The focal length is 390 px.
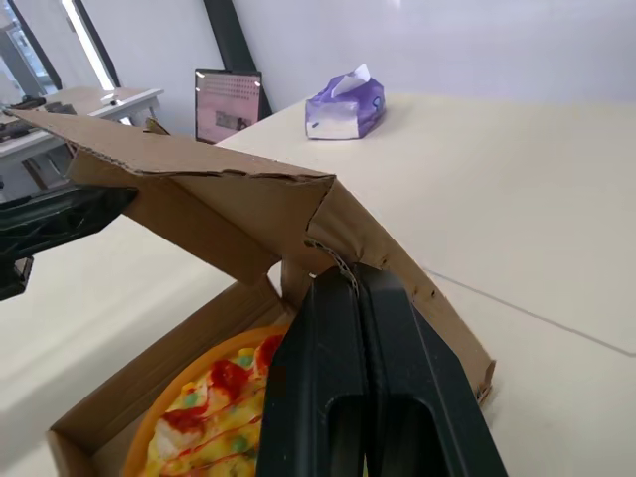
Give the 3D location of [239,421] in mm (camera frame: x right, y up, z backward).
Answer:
(-49, -113, -241)

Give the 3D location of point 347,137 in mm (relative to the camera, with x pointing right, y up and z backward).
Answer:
(44, 160, -598)

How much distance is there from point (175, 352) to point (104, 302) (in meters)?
0.159

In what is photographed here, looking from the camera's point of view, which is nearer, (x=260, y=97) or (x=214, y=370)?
(x=214, y=370)

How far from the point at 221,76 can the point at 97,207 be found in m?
0.900

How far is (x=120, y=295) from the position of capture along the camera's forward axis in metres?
0.415

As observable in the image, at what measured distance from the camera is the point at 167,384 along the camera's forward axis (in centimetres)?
30.5

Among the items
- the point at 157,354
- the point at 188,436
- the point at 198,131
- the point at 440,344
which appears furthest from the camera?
the point at 198,131

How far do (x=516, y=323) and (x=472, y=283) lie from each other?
0.048 m

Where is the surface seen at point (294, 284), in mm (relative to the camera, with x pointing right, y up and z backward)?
(-18, -32, -282)

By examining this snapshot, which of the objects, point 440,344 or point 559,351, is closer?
point 440,344

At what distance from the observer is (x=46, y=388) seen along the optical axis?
0.329m

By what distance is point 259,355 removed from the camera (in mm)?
272

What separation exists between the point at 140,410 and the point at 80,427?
39mm

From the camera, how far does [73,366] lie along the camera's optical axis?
1.129 ft

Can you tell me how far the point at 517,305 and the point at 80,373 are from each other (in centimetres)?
36.4

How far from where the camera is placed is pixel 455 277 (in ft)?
1.047

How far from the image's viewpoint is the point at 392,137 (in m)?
0.575

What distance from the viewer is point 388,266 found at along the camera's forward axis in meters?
0.109

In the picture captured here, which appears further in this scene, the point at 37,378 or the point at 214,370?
the point at 37,378

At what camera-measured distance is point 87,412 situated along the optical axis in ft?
0.893

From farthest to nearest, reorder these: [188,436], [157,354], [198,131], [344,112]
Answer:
[198,131] > [344,112] > [157,354] > [188,436]

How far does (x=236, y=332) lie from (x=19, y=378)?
0.208 m
